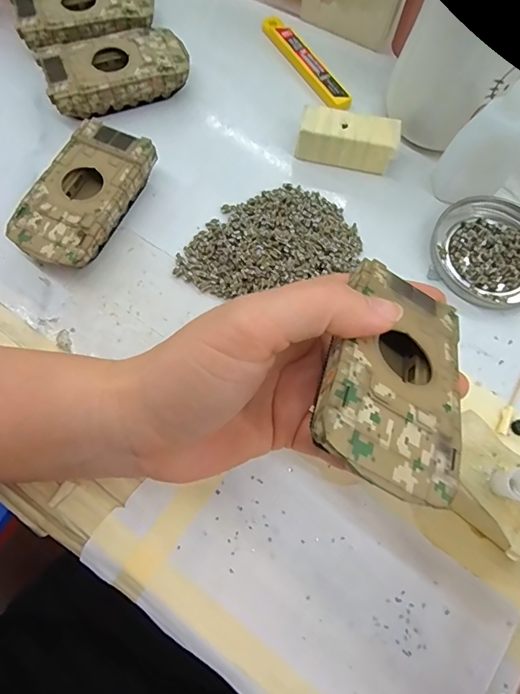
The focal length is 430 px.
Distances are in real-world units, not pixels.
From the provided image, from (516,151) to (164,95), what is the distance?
0.238 m

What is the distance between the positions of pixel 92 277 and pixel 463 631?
27.7 cm

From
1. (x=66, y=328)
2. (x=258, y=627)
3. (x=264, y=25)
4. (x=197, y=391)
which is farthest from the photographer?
(x=264, y=25)

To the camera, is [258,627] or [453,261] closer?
[258,627]

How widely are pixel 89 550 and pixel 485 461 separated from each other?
0.198m

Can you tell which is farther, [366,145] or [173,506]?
[366,145]

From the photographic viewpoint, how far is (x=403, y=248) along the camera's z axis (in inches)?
11.14

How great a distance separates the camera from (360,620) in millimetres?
208

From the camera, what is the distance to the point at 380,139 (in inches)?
10.97

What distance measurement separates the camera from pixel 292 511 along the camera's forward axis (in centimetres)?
22.4

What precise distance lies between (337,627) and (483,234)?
9.81 inches

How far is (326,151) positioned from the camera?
28.9 cm

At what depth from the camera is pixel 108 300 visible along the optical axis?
260 millimetres

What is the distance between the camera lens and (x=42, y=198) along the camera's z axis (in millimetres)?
256

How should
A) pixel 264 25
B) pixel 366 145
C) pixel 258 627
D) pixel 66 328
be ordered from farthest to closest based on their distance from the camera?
pixel 264 25, pixel 366 145, pixel 66 328, pixel 258 627

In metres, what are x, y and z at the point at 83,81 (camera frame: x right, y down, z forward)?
(-0.118, -0.178, 0.288)

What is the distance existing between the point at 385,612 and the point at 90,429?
0.167 m

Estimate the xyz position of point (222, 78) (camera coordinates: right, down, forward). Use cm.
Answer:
(-2.8, -20.2, 32.4)

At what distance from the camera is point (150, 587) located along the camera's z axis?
209mm

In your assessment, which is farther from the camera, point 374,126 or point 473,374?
point 374,126

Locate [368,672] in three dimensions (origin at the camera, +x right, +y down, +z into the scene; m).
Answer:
(0.050, 0.152, 0.201)

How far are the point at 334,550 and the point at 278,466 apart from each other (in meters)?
0.049

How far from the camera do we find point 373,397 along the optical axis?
0.138 meters
